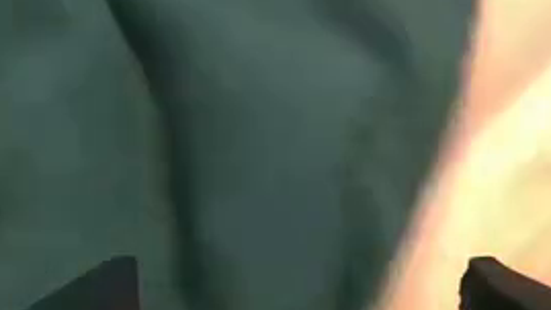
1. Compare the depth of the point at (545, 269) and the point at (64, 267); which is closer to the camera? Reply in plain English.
It looks like the point at (64, 267) is nearer.
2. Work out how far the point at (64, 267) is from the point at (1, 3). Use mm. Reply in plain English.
The distance is about 72 mm.
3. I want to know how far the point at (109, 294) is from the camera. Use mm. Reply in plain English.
Approximately 87 mm.
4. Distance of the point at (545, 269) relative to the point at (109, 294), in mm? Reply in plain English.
My estimate is 203 mm.
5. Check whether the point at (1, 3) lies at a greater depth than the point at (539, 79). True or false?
false
